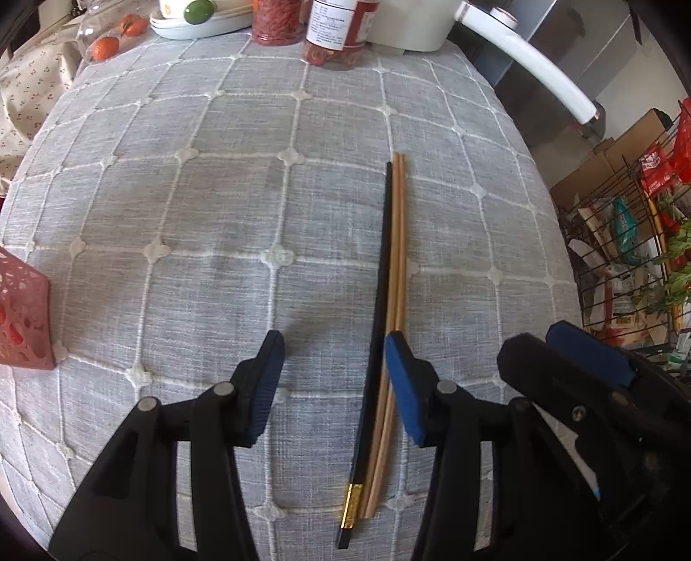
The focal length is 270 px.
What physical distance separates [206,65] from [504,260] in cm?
31.6

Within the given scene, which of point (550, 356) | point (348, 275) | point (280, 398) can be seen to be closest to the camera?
point (550, 356)

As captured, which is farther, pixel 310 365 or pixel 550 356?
pixel 310 365

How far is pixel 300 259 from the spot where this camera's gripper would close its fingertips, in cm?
4.6

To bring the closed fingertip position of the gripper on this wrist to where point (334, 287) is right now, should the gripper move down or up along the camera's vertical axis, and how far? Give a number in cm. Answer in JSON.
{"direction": "up", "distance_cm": 2.6}

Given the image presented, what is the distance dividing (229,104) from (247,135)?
4.3 centimetres

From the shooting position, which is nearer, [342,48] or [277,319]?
[277,319]

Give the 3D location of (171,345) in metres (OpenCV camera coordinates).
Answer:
(-0.083, 0.038, 0.114)

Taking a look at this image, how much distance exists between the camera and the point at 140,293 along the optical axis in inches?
4.62

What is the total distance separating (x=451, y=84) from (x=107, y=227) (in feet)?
1.178

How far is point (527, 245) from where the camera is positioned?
0.177 meters

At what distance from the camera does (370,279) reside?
0.144m

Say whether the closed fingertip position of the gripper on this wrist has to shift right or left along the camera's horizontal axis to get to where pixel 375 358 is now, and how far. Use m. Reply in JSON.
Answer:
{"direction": "right", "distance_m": 0.022}

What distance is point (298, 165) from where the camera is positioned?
159mm

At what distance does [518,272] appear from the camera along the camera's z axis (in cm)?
16.6

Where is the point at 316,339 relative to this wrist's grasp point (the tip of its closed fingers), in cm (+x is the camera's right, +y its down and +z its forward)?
(-0.8, -0.1, -0.1)

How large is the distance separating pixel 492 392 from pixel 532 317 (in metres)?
0.068

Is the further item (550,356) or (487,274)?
(487,274)

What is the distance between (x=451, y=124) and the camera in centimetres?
20.3

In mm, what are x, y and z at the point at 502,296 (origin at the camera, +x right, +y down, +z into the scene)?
(118, 17, 157)

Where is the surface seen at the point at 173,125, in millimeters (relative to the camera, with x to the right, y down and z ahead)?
(-121, -110, 152)

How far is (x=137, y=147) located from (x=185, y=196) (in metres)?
0.072

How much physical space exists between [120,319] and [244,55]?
0.258m

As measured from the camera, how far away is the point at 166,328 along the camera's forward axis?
0.116 metres

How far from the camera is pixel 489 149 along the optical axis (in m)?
0.204

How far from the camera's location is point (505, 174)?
0.199 m

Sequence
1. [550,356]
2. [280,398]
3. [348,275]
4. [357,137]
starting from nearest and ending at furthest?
[550,356] < [280,398] < [348,275] < [357,137]
